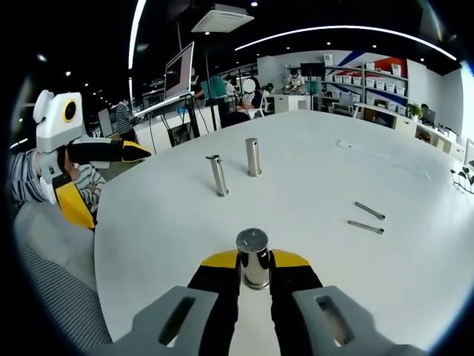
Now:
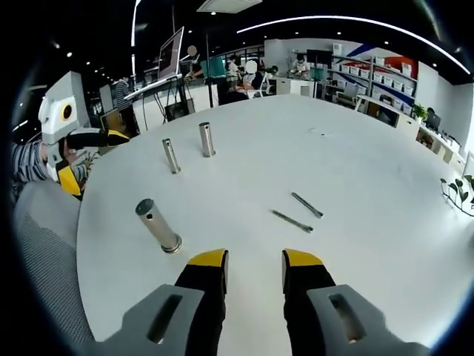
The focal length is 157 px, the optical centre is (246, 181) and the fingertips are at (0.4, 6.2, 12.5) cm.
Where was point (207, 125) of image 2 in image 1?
[255, 141]
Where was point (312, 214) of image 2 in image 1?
[376, 218]
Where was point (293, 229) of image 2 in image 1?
[369, 234]
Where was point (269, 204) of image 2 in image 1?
[339, 215]
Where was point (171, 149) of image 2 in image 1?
[220, 167]
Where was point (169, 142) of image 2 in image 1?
[218, 159]
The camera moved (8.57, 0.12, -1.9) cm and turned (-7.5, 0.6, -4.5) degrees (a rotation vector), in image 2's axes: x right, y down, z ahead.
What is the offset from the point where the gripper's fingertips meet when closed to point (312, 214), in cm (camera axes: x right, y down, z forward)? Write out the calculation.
Same point in image 1: (376, 218)
Lens distortion: too large to triangulate
Depth by eye: about 17.7 cm
Right of the camera: about 7.9 cm
Down from the camera: about 4.0 cm
Offset = (right, down, depth) - fingertips = (7.9, 4.0, 17.7) - (0.4, 6.2, 12.5) = (7.5, -2.2, 5.2) cm
If I closed now, would that point be between the fingertips? no
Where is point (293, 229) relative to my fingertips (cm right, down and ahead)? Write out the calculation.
Same point in image 1: (369, 234)
Lens distortion: too large to triangulate
Depth by eye: about 16.4 cm
Right of the camera: about 5.2 cm
Down from the camera: about 5.3 cm
Offset = (right, down, depth) - fingertips = (5.2, 5.3, 16.4) - (0.4, 6.2, 12.5) = (4.8, -0.9, 3.9) cm
If I closed now, would that point be between the fingertips? no
